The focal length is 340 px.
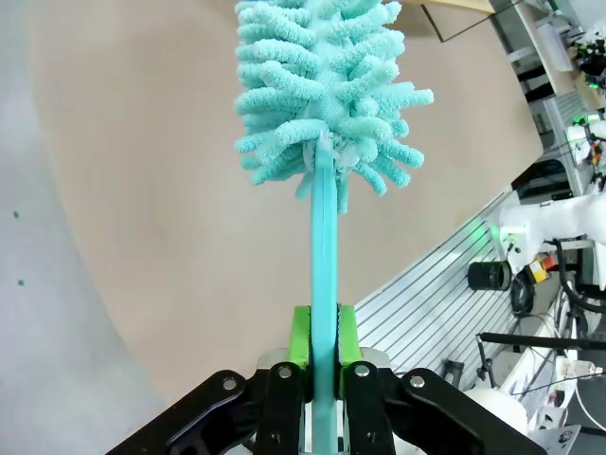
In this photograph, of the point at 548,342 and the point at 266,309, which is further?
the point at 548,342

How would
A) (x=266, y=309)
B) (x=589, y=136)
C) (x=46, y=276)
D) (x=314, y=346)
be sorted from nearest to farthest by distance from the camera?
(x=314, y=346)
(x=266, y=309)
(x=46, y=276)
(x=589, y=136)

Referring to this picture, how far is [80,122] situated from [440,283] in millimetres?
800

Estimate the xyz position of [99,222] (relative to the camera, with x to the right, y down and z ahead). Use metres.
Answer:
(-0.233, -0.012, 0.344)

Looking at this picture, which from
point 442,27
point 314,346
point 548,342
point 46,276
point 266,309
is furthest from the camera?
point 46,276

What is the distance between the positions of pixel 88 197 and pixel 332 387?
1.154 feet

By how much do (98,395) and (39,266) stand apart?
15.99 inches

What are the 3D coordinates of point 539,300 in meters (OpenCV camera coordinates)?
(0.852, 0.248, 1.024)

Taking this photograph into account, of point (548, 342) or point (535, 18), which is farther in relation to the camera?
point (535, 18)

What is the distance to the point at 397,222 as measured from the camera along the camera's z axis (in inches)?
21.65

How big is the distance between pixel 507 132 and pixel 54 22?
0.998 m

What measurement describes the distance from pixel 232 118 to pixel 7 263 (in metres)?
0.836

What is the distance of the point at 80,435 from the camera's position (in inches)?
29.51

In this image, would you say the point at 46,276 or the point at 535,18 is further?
the point at 535,18

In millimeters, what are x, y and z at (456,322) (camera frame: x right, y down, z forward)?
(399, 236, 818)

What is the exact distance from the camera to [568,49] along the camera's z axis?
5.174 feet

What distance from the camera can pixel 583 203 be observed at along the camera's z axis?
707 millimetres

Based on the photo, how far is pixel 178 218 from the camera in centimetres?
38.9

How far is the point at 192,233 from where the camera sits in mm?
396

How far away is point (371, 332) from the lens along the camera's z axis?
678 millimetres

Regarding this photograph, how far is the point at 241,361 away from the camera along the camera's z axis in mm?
410

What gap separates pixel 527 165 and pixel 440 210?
47.6cm

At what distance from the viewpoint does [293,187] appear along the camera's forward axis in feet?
1.523
